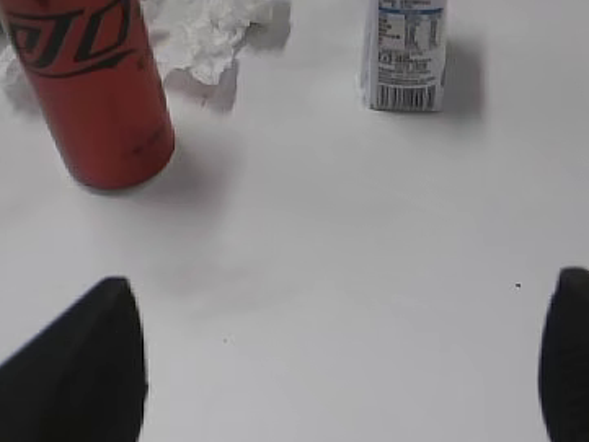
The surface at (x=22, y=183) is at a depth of 40.7 centimetres.
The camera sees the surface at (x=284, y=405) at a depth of 33.4 centimetres.
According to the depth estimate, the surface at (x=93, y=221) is 39.1 centimetres from the camera.
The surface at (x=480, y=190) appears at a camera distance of 39.3 centimetres.
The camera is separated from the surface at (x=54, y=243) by 38.5 centimetres.
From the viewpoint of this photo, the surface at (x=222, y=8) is 44.6 centimetres away.
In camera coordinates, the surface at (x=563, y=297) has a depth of 10.8 centimetres.
